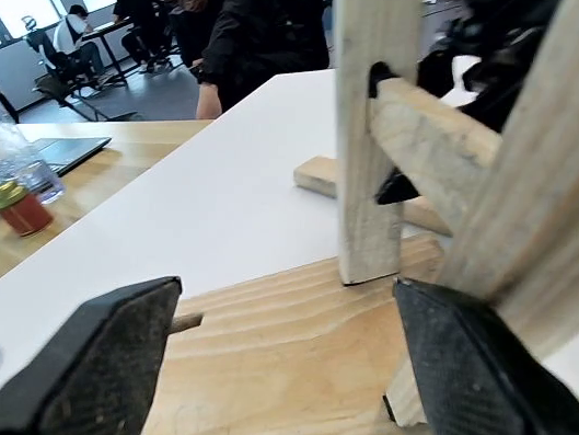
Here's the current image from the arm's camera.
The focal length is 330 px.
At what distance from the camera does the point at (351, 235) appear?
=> 0.194 m
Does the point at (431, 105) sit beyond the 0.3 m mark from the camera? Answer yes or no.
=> no
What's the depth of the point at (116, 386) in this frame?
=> 0.061 m
